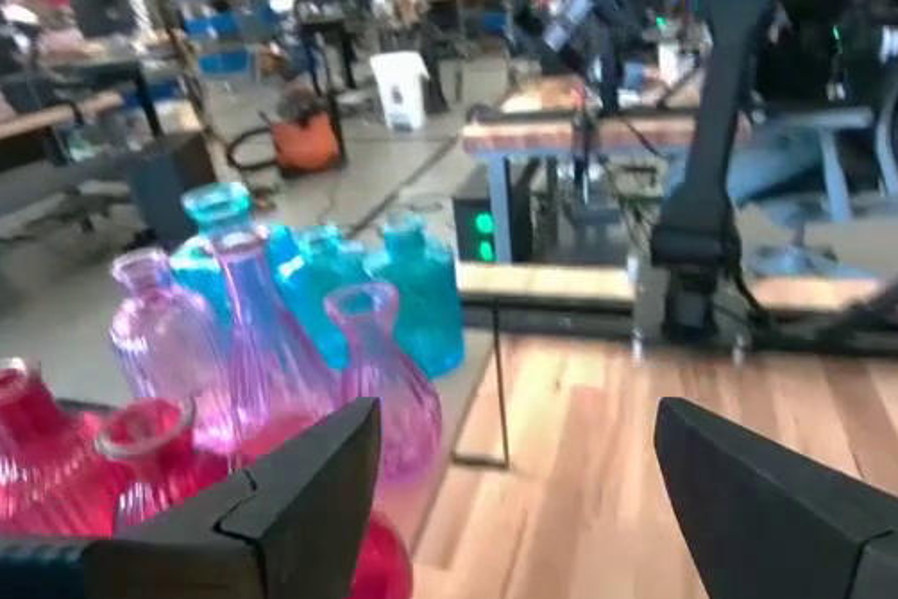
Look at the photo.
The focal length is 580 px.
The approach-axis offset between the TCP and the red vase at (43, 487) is 9.8 centimetres.
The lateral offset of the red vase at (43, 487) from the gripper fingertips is 18.5 centimetres left.
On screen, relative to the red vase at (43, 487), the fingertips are higher.
